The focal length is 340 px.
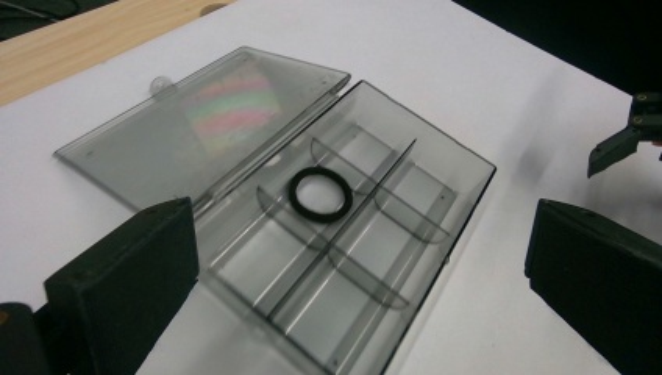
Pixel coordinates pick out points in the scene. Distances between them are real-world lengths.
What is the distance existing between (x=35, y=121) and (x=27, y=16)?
1446 millimetres

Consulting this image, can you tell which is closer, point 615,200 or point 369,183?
point 369,183

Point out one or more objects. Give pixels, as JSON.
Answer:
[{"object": "black ring", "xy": [322, 192]}]

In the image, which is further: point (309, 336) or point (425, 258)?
point (425, 258)

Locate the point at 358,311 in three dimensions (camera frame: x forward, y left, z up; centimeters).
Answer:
(21.5, -1.7, -7.9)

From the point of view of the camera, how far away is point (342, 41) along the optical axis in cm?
36.6

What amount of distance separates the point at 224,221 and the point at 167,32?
0.838ft

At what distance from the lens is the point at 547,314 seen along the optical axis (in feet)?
0.795

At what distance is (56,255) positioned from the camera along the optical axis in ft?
0.654

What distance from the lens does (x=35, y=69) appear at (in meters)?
0.295

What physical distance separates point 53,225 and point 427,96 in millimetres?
324

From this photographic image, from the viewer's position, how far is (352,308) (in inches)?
8.49

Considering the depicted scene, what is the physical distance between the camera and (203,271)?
0.687 feet

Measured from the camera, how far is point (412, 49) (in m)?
0.384

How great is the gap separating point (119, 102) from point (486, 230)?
0.310 meters

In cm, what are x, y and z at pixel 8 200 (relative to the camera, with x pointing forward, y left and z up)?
(21.1, 20.2, -0.8)

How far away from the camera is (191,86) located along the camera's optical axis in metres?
0.289

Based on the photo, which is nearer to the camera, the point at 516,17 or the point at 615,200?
the point at 615,200
